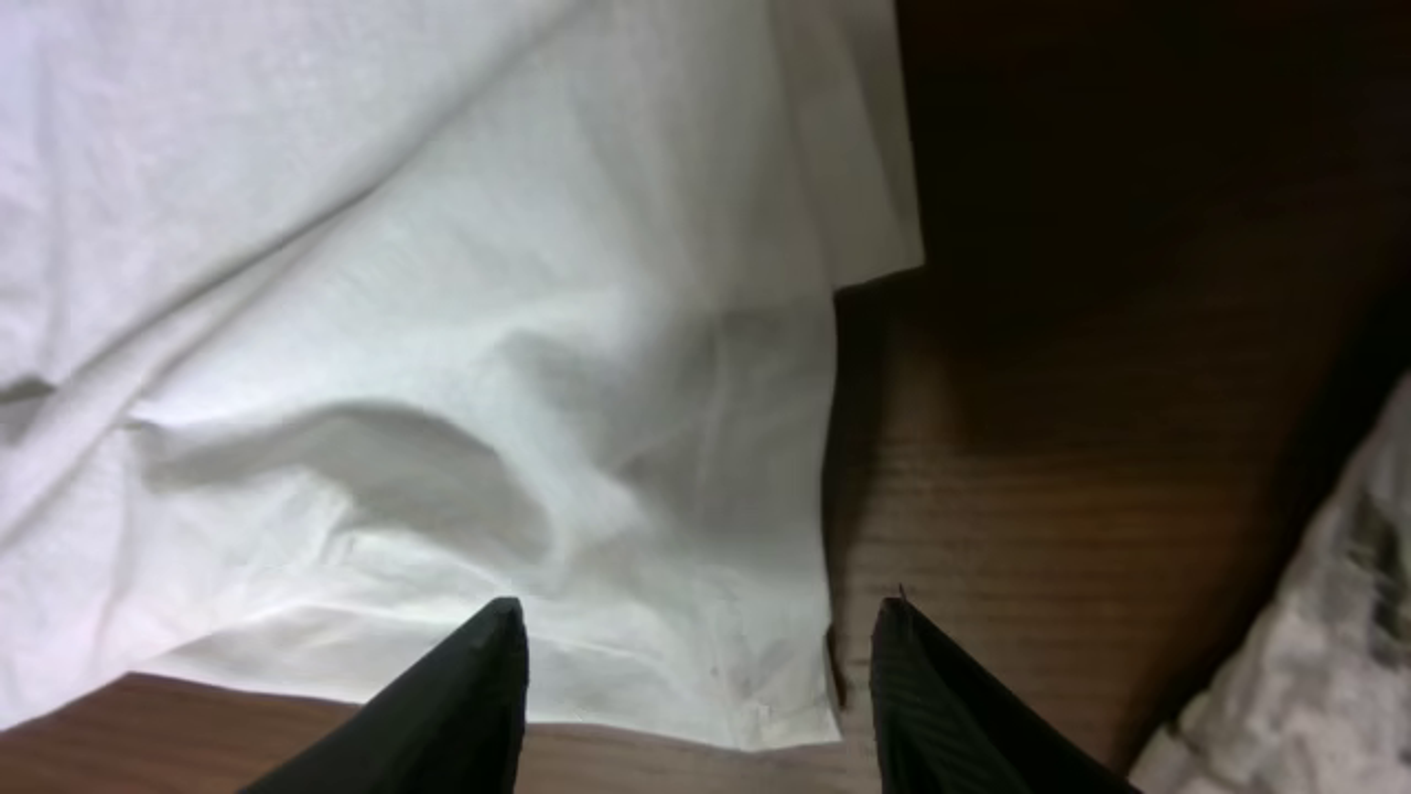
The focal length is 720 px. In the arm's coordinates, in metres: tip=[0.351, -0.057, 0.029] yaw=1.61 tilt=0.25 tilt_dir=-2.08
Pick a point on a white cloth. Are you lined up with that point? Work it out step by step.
White cloth: at (433, 243)
Going straight down, the gripper lands at: (741, 530)
Gap right in the image ≈ -0.054 m
Gap up in the image ≈ 0.050 m
Image right, in the arm's axes = (cos(yaw), sin(yaw)) = (cos(1.61), sin(1.61)) = (-0.039, 0.999)
Image up, in the arm's axes = (-sin(yaw), cos(yaw)) = (-0.999, -0.039)
Move = gap right · image right + gap up · image up = -0.054 · (-0.039, 0.999) + 0.050 · (-0.999, -0.039) = (-0.048, -0.056) m
Goal = tip + move = (0.351, -0.057) + (-0.048, -0.056) = (0.303, -0.113) m
Distance to move = √((-0.048)² + (-0.056)²) = 0.074 m
Lined up (within 0.02 m)? 0.074 ≥ 0.02, so no
